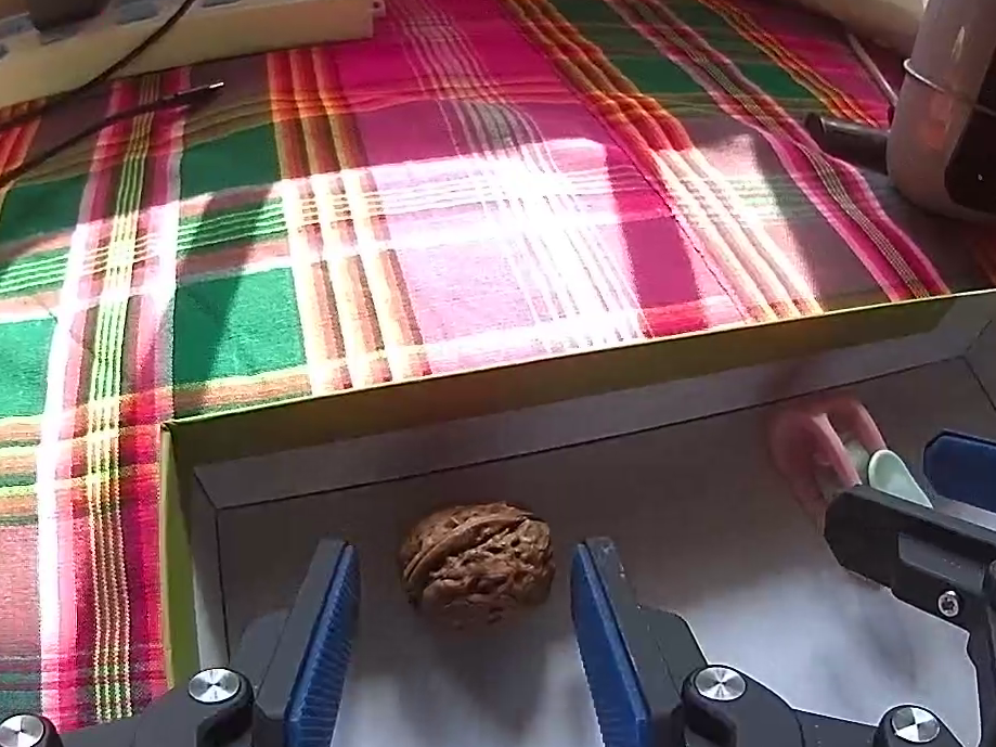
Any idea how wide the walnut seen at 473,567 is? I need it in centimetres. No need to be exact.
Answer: 3cm wide.
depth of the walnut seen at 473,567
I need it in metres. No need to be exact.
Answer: Roughly 0.12m from the viewpoint.
